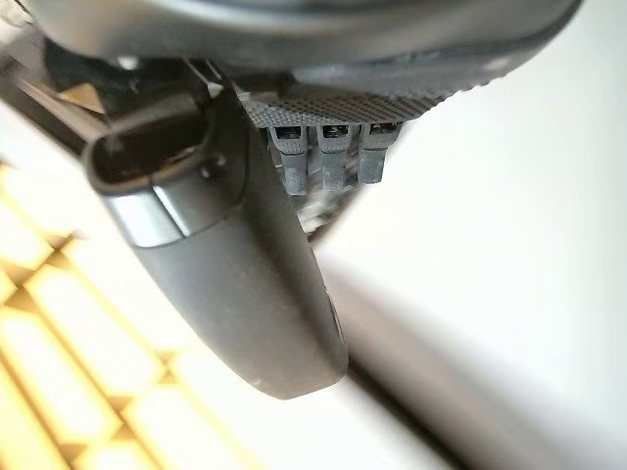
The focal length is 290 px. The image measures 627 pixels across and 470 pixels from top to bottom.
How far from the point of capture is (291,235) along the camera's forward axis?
0.06m

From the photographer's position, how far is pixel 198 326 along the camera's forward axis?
0.06 m

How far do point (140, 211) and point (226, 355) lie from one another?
0.04 metres

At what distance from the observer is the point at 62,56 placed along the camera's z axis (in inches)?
1.71

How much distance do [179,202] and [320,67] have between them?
0.03 meters

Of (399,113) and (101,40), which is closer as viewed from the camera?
(101,40)

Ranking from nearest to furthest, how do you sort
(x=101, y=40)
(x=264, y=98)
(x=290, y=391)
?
1. (x=101, y=40)
2. (x=264, y=98)
3. (x=290, y=391)

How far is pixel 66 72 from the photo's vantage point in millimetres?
45

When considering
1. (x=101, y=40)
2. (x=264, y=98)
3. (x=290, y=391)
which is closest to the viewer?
(x=101, y=40)

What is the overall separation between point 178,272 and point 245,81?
0.04 meters

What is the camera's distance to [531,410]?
0.694 ft

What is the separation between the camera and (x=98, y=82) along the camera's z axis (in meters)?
0.05

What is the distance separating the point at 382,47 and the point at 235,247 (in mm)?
39

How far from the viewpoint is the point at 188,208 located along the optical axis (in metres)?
0.05

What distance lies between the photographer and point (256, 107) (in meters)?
0.07

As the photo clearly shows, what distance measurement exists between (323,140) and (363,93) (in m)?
0.09

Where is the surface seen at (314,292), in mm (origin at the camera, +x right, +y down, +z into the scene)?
(0, 12, 72)

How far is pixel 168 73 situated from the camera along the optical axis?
0.05 metres

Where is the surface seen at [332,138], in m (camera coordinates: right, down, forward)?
(0.009, -0.052, 0.146)

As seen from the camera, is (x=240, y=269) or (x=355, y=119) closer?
(x=240, y=269)

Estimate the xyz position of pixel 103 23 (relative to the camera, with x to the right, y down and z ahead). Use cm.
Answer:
(-2.7, -2.8, 3.8)

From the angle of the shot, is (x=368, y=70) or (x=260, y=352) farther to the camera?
(x=260, y=352)
